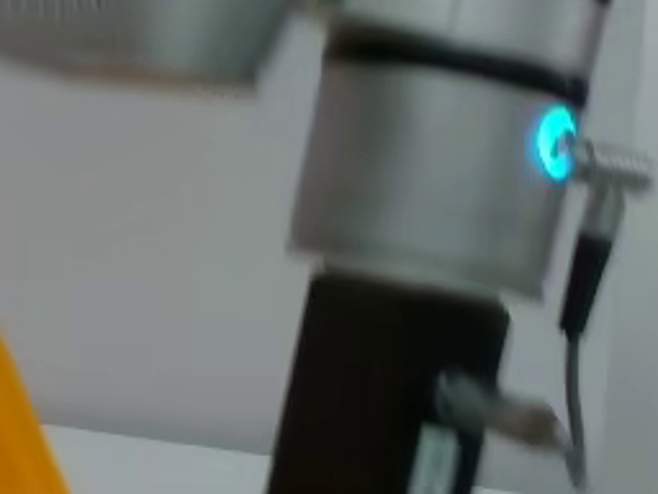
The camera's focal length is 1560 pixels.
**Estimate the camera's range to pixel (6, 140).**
about 87.6 cm

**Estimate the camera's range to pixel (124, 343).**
about 87.6 cm

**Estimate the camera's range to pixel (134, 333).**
about 87.5 cm

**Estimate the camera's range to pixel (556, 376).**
about 83.4 cm

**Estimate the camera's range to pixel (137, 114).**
about 86.0 cm

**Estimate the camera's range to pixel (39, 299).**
about 88.2 cm

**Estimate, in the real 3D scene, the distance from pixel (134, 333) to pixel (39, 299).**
about 5.9 cm

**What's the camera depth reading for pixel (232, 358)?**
about 86.6 cm

